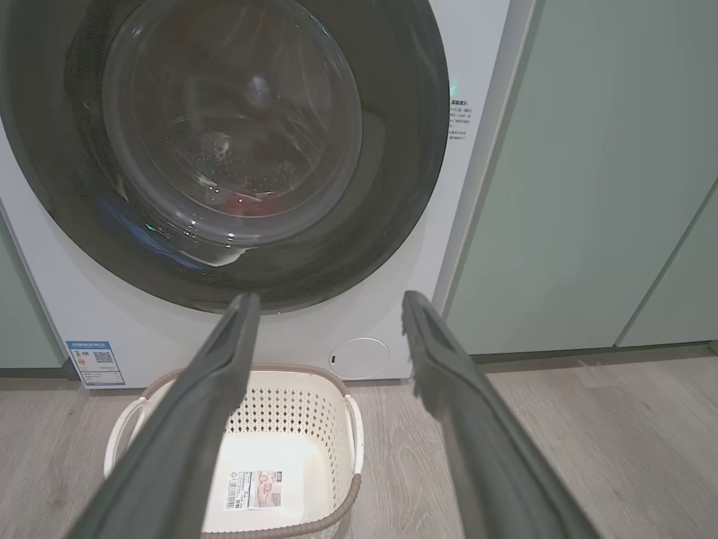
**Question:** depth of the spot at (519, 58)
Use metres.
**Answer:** ~0.43 metres

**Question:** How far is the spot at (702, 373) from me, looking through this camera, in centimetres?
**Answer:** ~89 centimetres

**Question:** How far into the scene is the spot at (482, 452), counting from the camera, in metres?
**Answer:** ~0.07 metres

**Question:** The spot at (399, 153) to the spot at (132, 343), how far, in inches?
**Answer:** ~20 inches

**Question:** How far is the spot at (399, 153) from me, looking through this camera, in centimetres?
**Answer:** ~44 centimetres

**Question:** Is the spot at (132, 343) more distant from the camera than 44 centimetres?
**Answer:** yes

